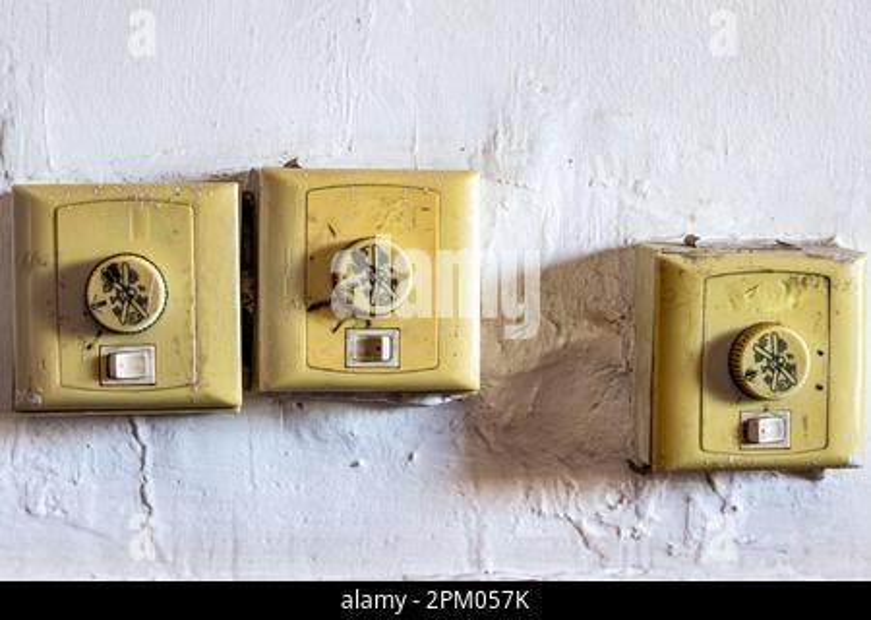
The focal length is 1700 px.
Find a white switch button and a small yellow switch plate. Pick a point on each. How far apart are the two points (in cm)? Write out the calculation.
White switch button: pixel (128, 365), depth ≈ 66.2 cm
Small yellow switch plate: pixel (126, 297), depth ≈ 65.5 cm
Offset in the image plane ≈ 2.6 cm
Depth offset = 66.2 - 65.5 = 0.7 cm
Total distance = √(offset in the image plane² + depth offset²) = √(2.6² + 0.7²) = 2.7 cm
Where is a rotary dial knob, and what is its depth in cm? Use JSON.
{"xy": [126, 293], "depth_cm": 65.5}
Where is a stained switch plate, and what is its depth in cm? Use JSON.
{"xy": [750, 355], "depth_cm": 66.9}
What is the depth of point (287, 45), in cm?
69.1
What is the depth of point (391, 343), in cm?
67.3
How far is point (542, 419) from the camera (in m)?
0.710
